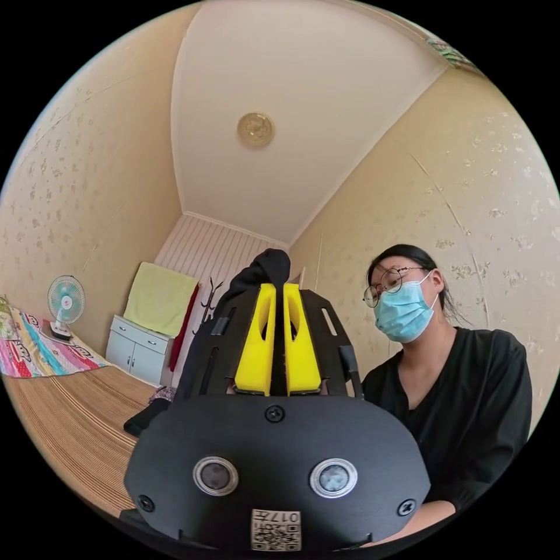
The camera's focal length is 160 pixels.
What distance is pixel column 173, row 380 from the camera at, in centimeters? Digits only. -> 169.5
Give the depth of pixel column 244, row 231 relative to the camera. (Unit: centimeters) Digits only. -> 307.8
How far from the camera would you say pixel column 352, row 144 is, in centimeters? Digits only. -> 144.0
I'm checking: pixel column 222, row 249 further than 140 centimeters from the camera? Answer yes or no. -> yes
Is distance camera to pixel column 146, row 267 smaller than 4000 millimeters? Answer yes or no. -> yes
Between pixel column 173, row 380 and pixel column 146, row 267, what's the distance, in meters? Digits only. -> 1.612
